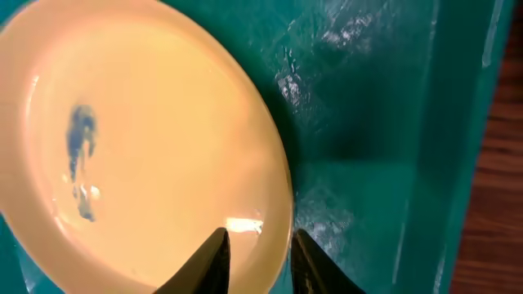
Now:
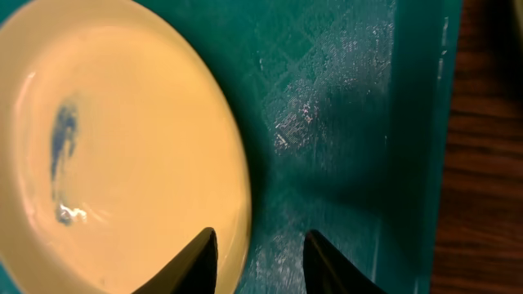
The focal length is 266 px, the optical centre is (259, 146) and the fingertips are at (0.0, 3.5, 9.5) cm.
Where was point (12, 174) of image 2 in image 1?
[28, 176]
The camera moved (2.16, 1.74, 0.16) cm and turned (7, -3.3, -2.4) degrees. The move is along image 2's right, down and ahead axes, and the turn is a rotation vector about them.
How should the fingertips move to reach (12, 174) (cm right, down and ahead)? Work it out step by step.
Same point in image 1: (28, 176)
Lens distortion: small
With the camera's turn undone = (28, 176) rotated by (-7, 3.3, 2.4) degrees = (48, 198)
Shift in x = 48 - 12 = 36 px
Pixels from centre = 48 - 259 = -211 px
Depth = (focal length * move right - pixels from centre * move ahead) / shift = (266 * 2.16 - (-211) * 0.16) / 36 = (574.56 - (-33.76)) / 36 = 608.32 / 36 = 16.9 cm
Right of the camera: about -15.9 cm
Down from the camera: about 1.8 cm
From the fingertips = (right, down, depth) - fingertips = (-15.9, 1.8, 16.9) - (0.0, 3.5, 9.5) = (-15.9, -1.7, 7.4) cm
Between the fingers? no
